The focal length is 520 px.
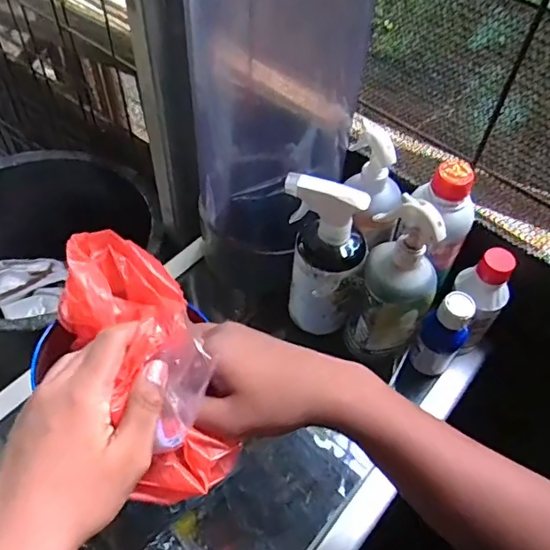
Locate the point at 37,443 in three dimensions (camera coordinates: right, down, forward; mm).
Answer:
(-139, 99, 305)

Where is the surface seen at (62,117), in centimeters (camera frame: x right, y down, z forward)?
(-47.5, -35.2, 116.8)

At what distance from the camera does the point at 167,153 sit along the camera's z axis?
77.0cm

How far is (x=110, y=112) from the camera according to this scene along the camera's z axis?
100.3 cm

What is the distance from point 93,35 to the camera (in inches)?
36.26

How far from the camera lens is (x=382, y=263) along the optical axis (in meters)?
0.48

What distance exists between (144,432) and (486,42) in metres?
0.41

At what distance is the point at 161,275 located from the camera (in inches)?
16.75

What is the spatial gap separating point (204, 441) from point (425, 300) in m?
0.26

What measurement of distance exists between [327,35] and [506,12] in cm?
14.9

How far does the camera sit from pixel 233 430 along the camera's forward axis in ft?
1.17

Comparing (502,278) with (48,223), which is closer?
(502,278)

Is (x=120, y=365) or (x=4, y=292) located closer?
(x=120, y=365)

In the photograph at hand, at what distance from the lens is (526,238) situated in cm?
51.9

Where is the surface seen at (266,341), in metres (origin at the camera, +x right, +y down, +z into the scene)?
(-0.006, 0.048, 0.382)

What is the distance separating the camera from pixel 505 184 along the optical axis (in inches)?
19.53

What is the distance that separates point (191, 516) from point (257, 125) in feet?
2.03

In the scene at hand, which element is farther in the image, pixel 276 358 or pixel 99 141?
pixel 99 141

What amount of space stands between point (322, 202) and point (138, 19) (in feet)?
1.12

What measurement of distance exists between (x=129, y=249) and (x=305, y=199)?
167mm

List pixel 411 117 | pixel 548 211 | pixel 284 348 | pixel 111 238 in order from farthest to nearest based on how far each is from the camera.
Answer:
pixel 411 117 > pixel 548 211 > pixel 111 238 > pixel 284 348

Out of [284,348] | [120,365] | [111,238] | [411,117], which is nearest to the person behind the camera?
[120,365]

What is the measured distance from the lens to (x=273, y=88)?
47.2 cm
